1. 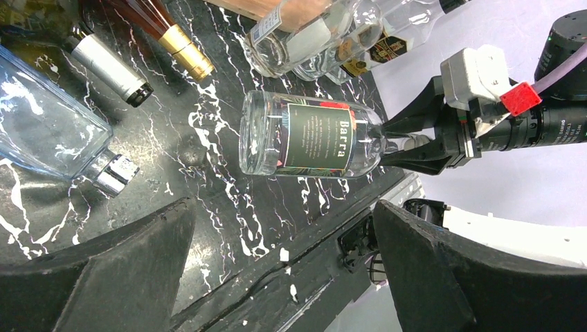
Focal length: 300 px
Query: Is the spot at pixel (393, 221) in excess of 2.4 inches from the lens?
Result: Yes.
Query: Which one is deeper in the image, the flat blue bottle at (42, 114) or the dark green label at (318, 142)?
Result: The dark green label.
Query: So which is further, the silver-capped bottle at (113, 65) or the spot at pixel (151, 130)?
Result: The spot at pixel (151, 130).
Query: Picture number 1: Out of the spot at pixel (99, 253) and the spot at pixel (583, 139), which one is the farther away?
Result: The spot at pixel (583, 139).
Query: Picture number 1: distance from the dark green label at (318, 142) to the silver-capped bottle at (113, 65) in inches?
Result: 8.1 inches.
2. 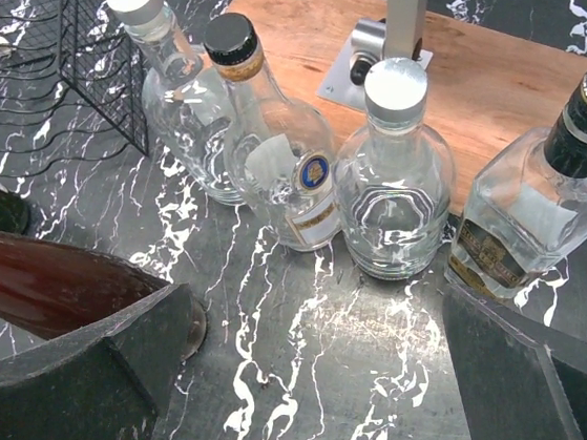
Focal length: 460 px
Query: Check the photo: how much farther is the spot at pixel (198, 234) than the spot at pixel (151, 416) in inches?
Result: 14.9 inches.
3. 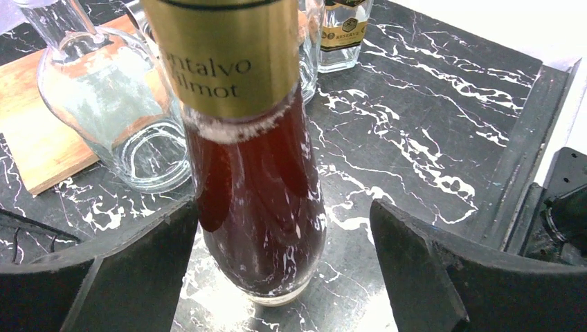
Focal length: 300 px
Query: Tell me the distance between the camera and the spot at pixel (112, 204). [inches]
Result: 13.0 inches.
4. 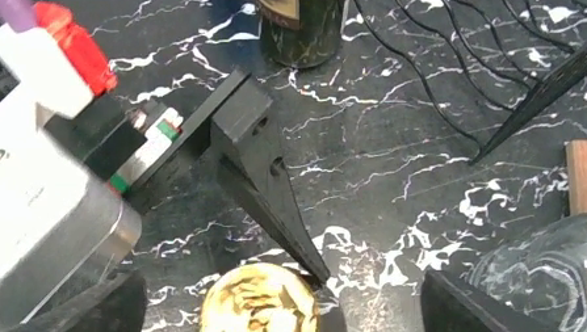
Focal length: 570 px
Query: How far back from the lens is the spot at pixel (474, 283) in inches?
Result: 16.8 inches.
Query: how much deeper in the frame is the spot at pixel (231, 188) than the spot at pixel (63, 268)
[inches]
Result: 4.7 inches.
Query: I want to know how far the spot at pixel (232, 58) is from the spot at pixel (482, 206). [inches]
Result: 9.7 inches.
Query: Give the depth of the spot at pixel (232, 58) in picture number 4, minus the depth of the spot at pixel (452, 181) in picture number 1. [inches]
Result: -9.5 inches.
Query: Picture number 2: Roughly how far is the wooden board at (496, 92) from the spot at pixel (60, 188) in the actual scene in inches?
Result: 19.9 inches.
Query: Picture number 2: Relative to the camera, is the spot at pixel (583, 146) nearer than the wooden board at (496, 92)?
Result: Yes.
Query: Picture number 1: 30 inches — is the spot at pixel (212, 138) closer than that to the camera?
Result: Yes.
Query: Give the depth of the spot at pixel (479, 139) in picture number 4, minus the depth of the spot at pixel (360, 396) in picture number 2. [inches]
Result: 3.1 inches.
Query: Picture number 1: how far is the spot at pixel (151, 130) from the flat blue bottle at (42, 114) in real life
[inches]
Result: 5.4 inches.
